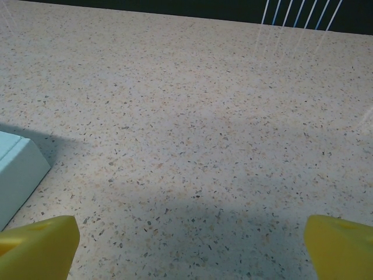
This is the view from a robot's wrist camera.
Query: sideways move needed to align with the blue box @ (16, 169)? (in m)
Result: left by 0.123m
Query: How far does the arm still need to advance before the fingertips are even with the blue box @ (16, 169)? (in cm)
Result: 6.7cm
